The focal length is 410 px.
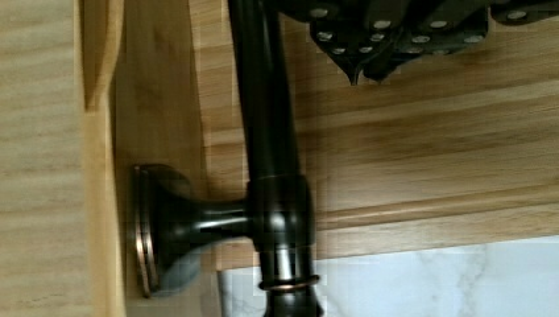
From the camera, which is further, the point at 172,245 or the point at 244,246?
the point at 244,246

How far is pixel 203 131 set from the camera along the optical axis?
23.5 cm

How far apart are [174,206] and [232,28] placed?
7.9 centimetres

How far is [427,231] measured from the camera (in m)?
0.207

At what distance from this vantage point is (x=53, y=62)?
0.825ft

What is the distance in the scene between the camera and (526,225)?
199 mm

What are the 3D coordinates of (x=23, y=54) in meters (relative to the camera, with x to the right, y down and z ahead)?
(-0.165, -0.062, 0.256)

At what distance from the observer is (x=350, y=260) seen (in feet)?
0.735

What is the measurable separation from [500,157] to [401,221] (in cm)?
5.8

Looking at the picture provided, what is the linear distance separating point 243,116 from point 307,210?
47 mm

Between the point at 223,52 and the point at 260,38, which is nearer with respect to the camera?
the point at 260,38

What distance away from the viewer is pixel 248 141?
0.168 meters

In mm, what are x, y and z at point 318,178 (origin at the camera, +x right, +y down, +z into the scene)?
(18, 13, 220)

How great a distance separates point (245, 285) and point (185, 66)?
0.423 feet

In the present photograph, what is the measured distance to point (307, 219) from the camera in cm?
16.0

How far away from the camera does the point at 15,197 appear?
0.811ft

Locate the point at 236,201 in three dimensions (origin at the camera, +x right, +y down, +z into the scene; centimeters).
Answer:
(-2.0, 1.9, 16.5)

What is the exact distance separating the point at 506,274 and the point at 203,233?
15.8cm

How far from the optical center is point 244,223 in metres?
0.160

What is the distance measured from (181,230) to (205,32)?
0.441ft

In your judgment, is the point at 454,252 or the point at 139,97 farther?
the point at 454,252
